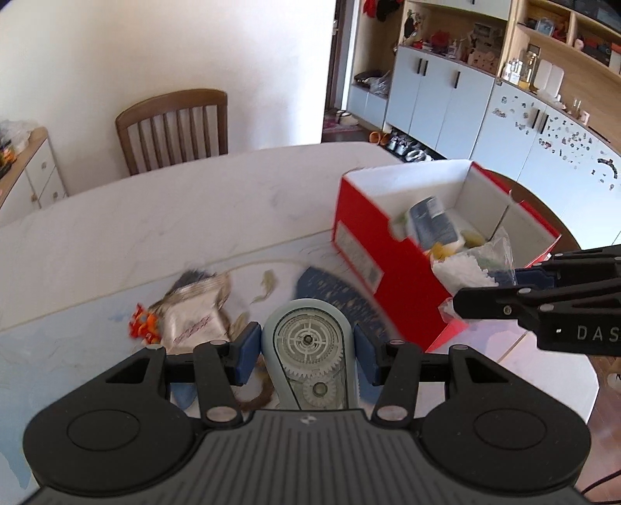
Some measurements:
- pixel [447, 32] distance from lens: 70.0 inches
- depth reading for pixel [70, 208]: 17.0 inches
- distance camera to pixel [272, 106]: 47.7 inches
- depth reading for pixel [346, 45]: 96.9 inches
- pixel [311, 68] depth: 45.3 inches
